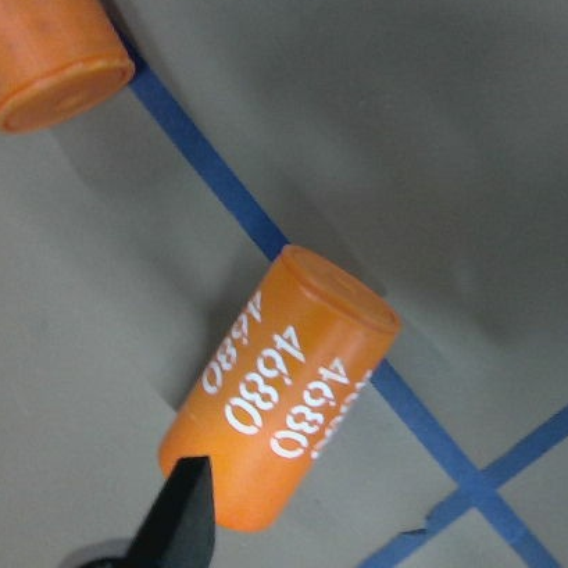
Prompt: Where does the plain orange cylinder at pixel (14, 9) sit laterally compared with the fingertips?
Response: left by 10.8 centimeters

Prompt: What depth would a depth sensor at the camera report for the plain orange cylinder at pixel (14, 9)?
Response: around 18.1 centimeters

